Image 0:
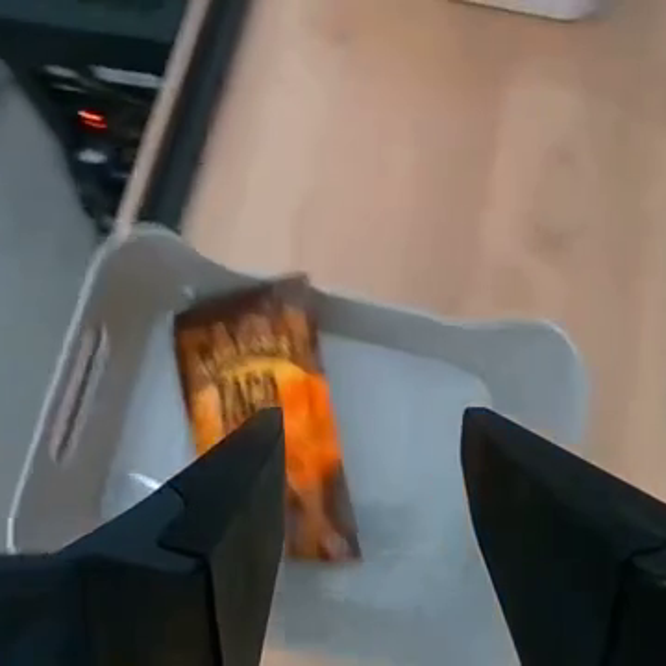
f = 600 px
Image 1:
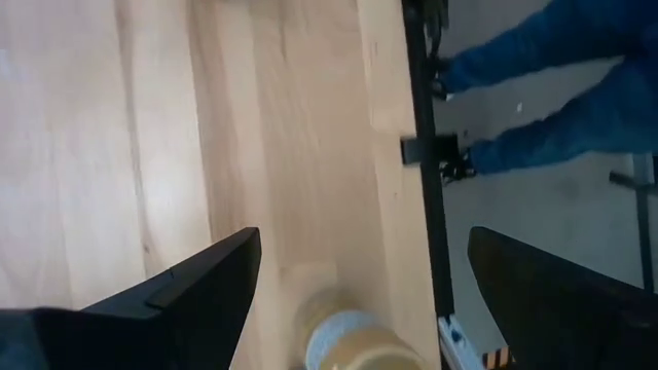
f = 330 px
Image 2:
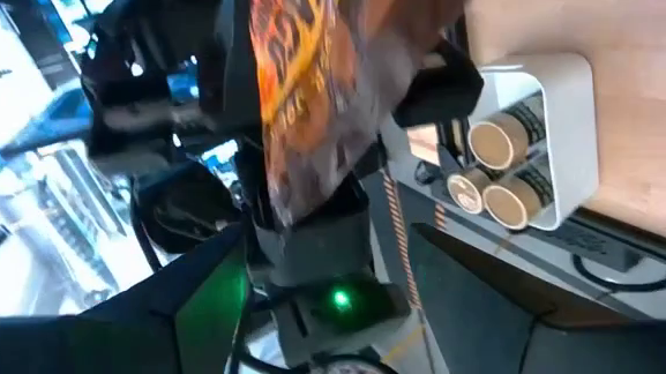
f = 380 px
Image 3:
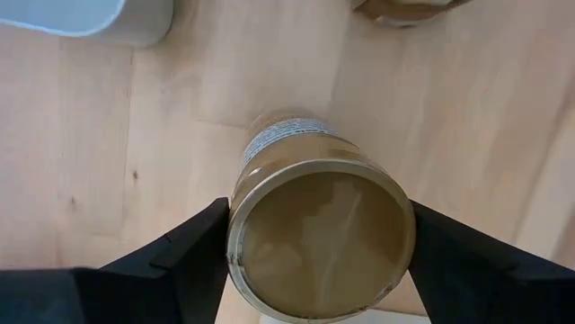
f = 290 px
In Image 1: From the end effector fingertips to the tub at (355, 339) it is 10.0 cm.
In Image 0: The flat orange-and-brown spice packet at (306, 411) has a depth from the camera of 25.4 cm.
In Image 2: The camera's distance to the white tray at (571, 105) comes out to 37.3 cm.
